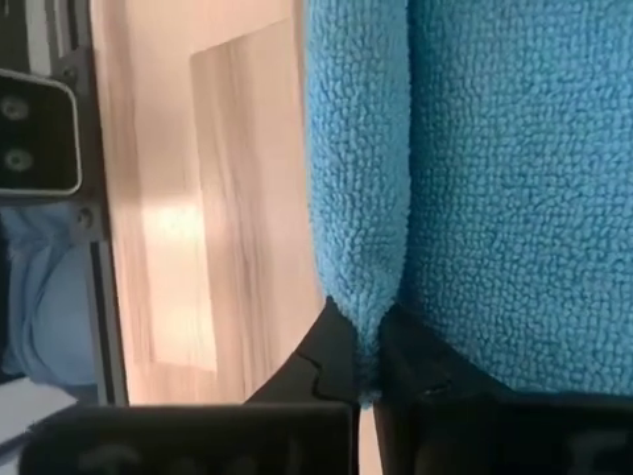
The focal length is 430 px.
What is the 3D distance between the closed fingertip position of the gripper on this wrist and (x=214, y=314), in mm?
53

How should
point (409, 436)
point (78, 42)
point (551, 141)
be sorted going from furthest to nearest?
point (78, 42) → point (551, 141) → point (409, 436)

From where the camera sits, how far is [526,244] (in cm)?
9.3

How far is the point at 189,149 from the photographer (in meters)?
0.138

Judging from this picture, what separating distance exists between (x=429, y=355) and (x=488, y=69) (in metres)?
0.063

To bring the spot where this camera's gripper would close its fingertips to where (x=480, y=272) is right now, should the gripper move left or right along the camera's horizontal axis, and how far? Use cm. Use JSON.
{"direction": "right", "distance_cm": 2.9}

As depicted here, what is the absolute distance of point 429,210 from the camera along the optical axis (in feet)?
0.337

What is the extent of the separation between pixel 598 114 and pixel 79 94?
6.24 inches

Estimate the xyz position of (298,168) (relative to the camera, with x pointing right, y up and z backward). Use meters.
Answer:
(-0.005, 0.019, -0.118)

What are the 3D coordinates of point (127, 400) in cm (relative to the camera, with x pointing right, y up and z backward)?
(-7.5, -6.5, -16.7)

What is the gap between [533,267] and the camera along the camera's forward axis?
9.3 centimetres

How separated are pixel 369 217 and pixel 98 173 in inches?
4.54

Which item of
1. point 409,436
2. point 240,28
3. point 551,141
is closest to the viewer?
point 409,436

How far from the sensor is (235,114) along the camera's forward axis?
12.7 centimetres

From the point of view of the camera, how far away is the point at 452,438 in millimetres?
50

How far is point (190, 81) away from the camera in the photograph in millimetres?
134

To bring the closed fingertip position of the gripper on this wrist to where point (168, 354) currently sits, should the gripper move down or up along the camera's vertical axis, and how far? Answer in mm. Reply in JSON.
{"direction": "down", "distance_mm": 24}

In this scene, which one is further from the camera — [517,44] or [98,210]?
[98,210]

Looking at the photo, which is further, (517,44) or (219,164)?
(219,164)

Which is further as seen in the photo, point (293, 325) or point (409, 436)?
point (293, 325)

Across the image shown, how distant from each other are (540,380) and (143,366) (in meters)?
0.136

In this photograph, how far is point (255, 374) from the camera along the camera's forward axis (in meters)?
0.134

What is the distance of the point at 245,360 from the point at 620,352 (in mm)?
99

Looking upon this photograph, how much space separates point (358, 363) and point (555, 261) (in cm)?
4.7

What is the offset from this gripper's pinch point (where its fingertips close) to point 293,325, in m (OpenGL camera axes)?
(-0.015, -0.007, -0.016)

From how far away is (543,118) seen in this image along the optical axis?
0.293 ft

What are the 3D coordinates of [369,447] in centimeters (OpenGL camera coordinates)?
(1.4, -5.6, -11.3)
